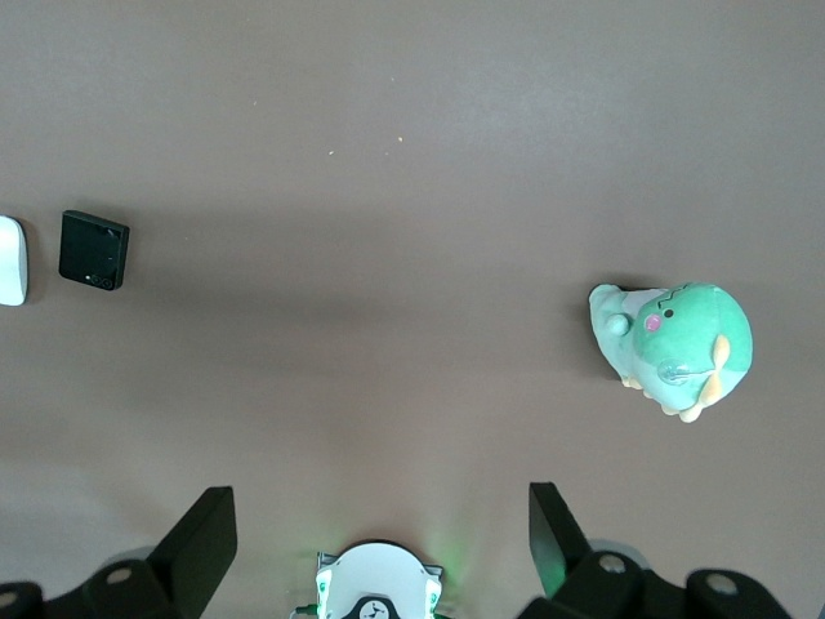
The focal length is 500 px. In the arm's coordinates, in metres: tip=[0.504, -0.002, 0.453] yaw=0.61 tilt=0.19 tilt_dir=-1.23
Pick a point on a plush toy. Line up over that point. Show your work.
Plush toy: pixel (677, 344)
Where the gripper would land: (421, 249)
Gap right in the image ≈ 0.239 m
Gap up in the image ≈ -0.060 m
Image right, in the arm's axes = (cos(yaw), sin(yaw)) = (cos(0.61), sin(0.61)) = (0.820, 0.573)
Image up, in the arm's axes = (-sin(yaw), cos(yaw)) = (-0.573, 0.820)
Move = gap right × image right + gap up × image up = 0.239 × (0.820, 0.573) + (-0.060) × (-0.573, 0.820) = (0.230, 0.088) m
New position = tip + move = (0.504, -0.002) + (0.230, 0.088) = (0.734, 0.086) m
Length of the move = √(0.230² + 0.088²) = 0.246 m
Lined up before moving (within 0.02 m)? 0.246 ≥ 0.02, so no
